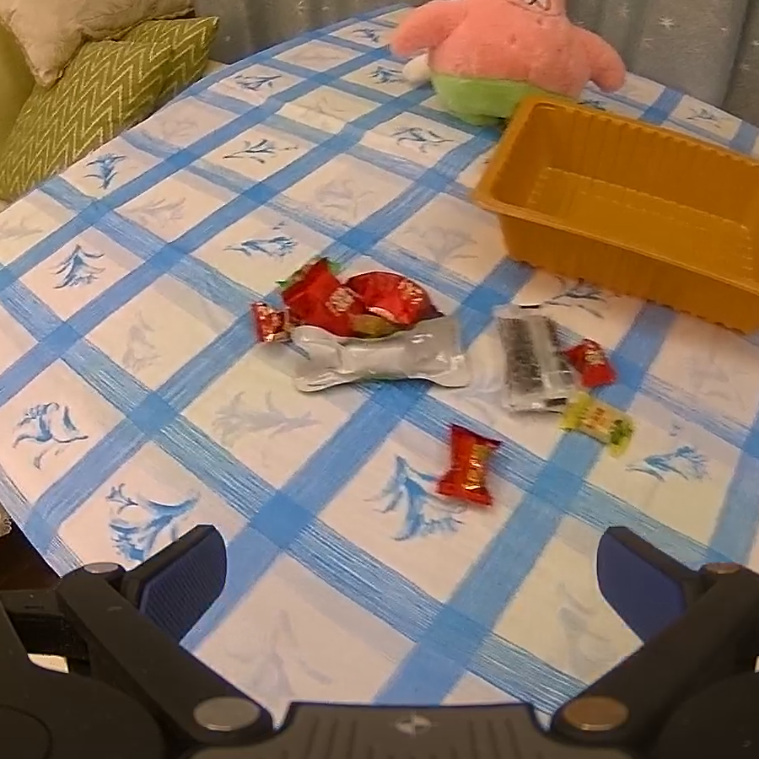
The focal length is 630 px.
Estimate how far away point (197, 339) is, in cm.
43.8
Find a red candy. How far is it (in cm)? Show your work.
Pixel: (472, 449)
Endpoints: (462, 500), (478, 434)
Apparent size = √((478 - 462)² + (500 - 434)²) = 68 px
Real size ≈ 4.1 cm
Depth = focal length × real size / apparent size = 630 × 4.1 / 68 = 38.0 cm
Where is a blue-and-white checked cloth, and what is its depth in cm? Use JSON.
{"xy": [88, 354], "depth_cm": 42.3}
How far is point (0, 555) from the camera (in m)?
0.99
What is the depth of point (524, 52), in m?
0.55
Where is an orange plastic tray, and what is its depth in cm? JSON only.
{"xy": [627, 206], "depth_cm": 55.8}
